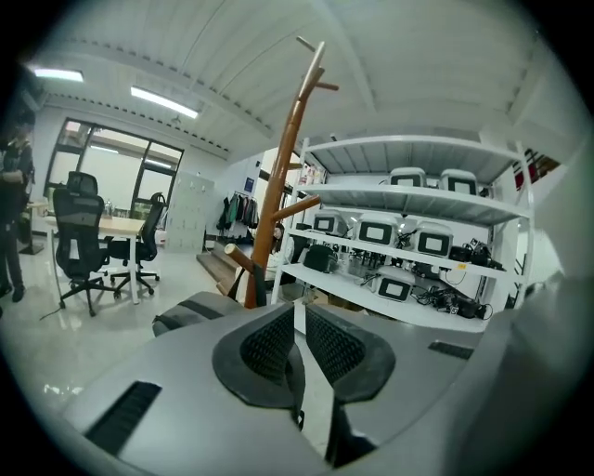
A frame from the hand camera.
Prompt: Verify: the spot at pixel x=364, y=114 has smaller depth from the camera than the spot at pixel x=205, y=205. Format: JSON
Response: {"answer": true}

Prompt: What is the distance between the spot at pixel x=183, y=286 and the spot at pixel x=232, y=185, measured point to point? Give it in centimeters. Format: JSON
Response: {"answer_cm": 301}

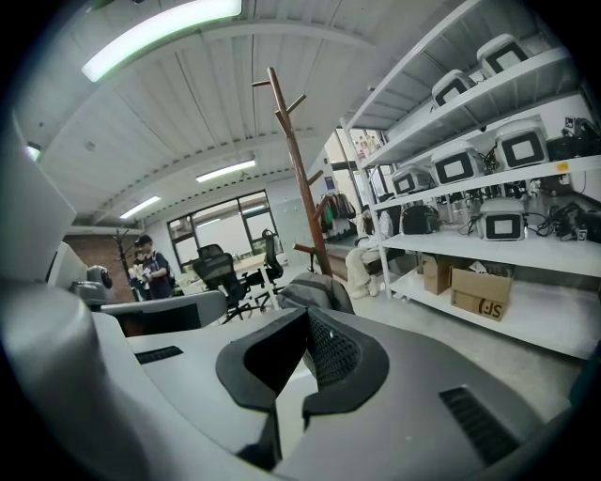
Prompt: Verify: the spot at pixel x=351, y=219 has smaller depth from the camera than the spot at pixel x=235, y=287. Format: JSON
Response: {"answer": false}

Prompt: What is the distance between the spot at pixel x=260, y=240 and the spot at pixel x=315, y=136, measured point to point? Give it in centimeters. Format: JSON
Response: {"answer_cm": 303}

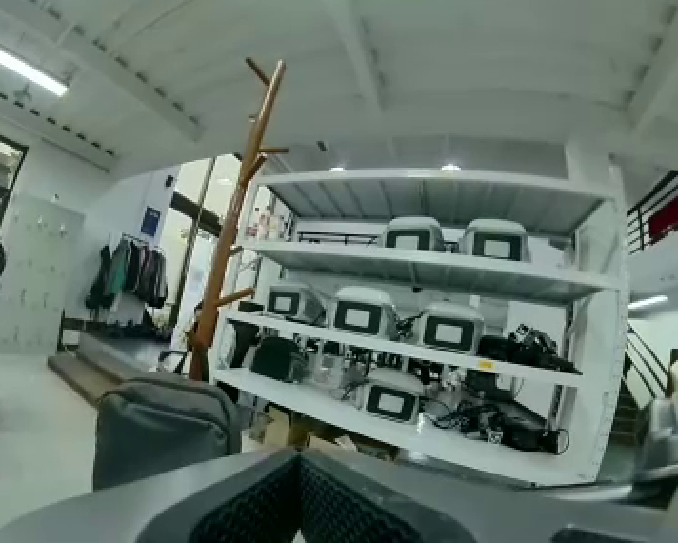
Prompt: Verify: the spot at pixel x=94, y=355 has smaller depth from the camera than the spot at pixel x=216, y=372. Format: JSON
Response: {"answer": false}

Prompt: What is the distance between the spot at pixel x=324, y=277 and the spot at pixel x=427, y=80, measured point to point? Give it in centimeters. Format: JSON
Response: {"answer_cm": 149}

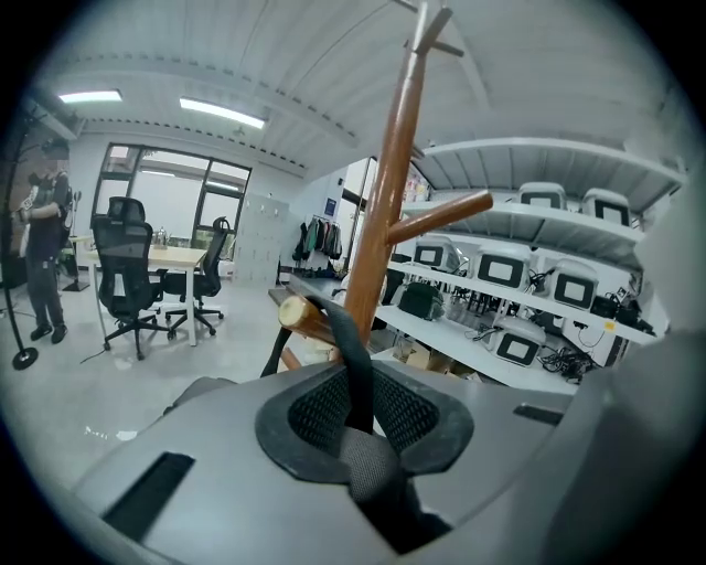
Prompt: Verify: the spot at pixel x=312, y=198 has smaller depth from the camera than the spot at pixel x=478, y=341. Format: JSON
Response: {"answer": false}

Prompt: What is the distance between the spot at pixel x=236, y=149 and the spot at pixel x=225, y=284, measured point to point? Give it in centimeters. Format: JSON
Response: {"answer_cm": 257}

